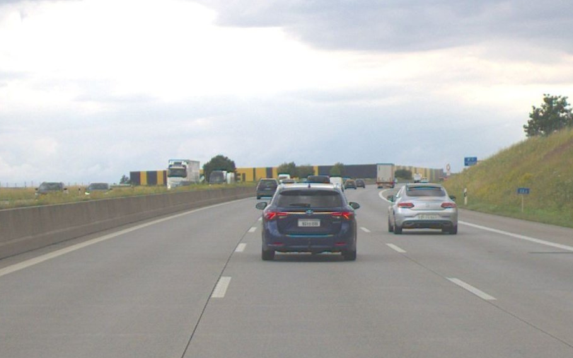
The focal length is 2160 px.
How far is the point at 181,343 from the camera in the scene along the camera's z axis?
64.0 ft

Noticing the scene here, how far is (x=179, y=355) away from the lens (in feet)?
60.8

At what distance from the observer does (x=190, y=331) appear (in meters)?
21.2

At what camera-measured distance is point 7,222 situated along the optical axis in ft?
131

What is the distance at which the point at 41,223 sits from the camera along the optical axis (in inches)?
1783
